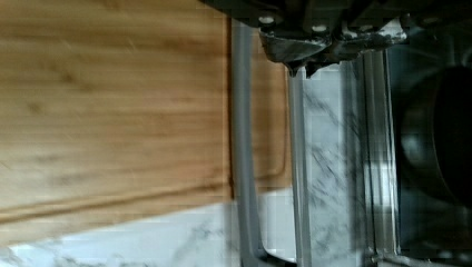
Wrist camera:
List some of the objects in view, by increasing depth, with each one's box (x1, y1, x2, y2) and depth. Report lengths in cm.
wooden cutting board: [0, 0, 289, 245], 25.7 cm
black pot: [401, 67, 472, 208], 36.7 cm

